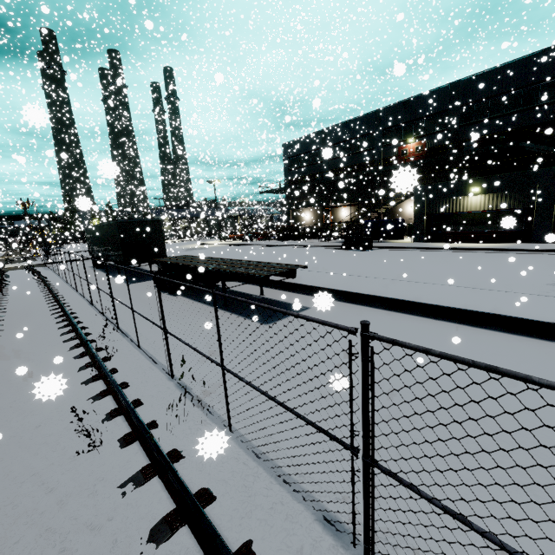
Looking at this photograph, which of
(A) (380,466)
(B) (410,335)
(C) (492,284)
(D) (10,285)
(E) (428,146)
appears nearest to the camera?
(A) (380,466)

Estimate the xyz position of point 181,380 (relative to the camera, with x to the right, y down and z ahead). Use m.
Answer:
(-1.84, 1.98, 5.34)

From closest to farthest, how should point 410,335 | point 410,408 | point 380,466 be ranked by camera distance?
1. point 380,466
2. point 410,408
3. point 410,335

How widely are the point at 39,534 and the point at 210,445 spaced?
2687 millimetres

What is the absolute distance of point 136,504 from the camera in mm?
2910

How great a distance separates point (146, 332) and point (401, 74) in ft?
27.5

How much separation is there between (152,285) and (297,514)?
52.7 ft

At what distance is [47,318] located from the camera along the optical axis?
9859mm

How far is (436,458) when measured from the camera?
3.39 m

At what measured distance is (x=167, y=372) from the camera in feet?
18.5

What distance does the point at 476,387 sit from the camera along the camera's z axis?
5.09 m

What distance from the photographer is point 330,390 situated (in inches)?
209

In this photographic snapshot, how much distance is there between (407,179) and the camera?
1.38 meters

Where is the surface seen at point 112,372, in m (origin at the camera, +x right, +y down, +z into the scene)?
(-3.33, 1.91, 5.59)

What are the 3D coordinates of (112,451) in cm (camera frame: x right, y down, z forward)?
(-217, 228, 364)

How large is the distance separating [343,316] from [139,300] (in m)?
9.52

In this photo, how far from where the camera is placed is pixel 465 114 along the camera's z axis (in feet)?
89.7

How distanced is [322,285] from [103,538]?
988cm

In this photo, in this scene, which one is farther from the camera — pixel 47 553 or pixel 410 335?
pixel 410 335

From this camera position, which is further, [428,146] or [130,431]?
[428,146]

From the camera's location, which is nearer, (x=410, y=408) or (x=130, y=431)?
(x=130, y=431)

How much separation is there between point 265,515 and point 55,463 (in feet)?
9.29

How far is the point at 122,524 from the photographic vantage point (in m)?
2.73
